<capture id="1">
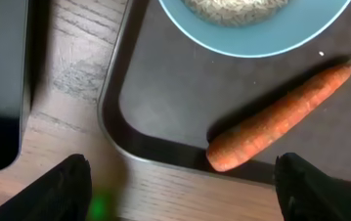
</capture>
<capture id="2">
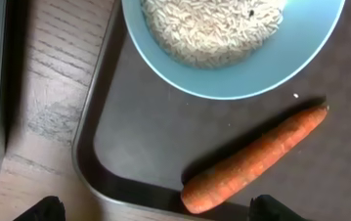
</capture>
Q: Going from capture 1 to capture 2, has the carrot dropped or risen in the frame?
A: Dropped
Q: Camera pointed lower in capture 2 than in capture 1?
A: No
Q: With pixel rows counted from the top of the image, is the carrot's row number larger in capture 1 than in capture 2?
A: No
